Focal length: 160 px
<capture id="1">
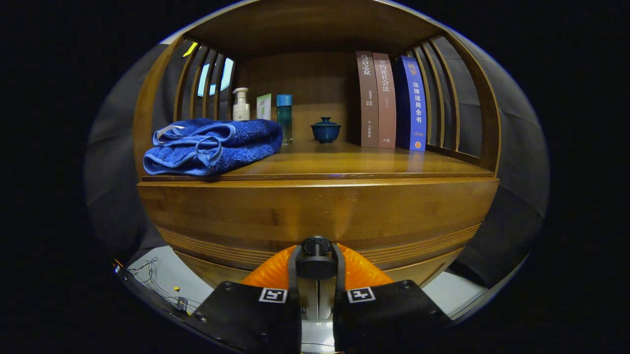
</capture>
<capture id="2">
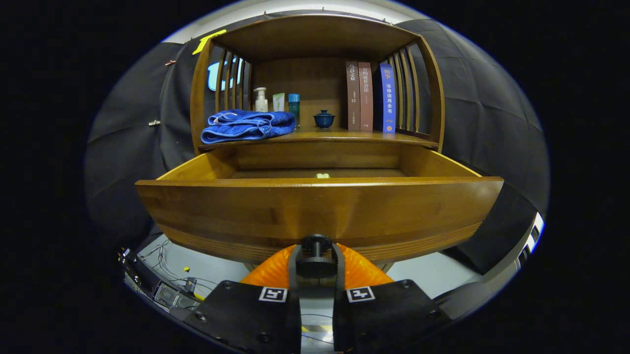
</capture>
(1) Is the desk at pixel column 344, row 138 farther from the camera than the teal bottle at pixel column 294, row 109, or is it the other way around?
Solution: I think the teal bottle.
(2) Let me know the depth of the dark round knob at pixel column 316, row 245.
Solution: Estimated at 128 mm.
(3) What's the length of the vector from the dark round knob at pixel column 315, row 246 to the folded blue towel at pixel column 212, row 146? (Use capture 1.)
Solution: Around 142 mm, point to point.
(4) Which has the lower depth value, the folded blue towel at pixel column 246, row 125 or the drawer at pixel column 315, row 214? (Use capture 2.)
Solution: Pretty sure it's the drawer.
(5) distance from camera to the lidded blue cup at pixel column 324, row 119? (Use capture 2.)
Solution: Estimated at 466 mm.
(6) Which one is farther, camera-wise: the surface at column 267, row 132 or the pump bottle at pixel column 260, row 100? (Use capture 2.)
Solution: The pump bottle at pixel column 260, row 100 is deeper.
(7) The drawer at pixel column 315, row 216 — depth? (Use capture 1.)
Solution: Somewhere near 125 mm.
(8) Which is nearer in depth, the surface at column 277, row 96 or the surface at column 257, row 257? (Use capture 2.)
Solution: The surface at column 257, row 257 is nearer the lens.
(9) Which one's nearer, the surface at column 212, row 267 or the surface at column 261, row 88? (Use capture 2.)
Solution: The surface at column 261, row 88, by the look of it.
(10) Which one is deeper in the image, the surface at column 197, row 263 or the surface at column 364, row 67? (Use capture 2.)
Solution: the surface at column 197, row 263
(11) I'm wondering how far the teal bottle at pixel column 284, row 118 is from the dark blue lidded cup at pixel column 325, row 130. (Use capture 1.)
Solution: Roughly 102 mm.
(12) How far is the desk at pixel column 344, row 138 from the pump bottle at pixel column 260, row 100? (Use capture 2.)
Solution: Best guess: 370 mm.
